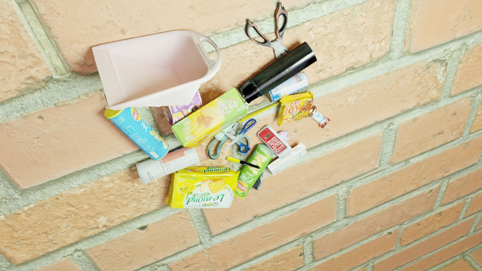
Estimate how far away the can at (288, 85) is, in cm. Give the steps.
Edge pixels: (269, 99), (307, 76)
True span across the line of sight ≈ 14.1 cm
Apparent span = √((307 − 269)² + (99 − 76)²) = 44 px
Focal length ≈ 350 px
Distance from the camera = focal length × true span ÷ apparent span = 350 × 14.1 ÷ 44 = 112.2 cm
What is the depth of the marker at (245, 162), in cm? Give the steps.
Edge pixels: (226, 157), (259, 168)
True span across the line of sight ≈ 12.5 cm
Apparent span = √((259 − 226)² + (168 − 157)²) = 35 px
Distance from the camera = focal length × true span ÷ apparent span = 350 × 12.5 ÷ 35 = 125.0 cm
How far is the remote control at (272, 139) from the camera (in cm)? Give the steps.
Edge pixels: (261, 128), (288, 155)
True span across the line of sight ≈ 13.4 cm
Apparent span = √((288 − 261)² + (155 − 128)²) = 38 px
Distance from the camera = focal length × true span ÷ apparent span = 350 × 13.4 ÷ 38 = 123.4 cm
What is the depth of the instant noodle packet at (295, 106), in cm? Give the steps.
Edge pixels: (309, 91), (277, 125)
True span across the line of sight ≈ 15.8 cm
Apparent span = √((309 − 277)² + (125 − 91)²) = 47 px
Distance from the camera = focal length × true span ÷ apparent span = 350 × 15.8 ÷ 47 = 117.7 cm
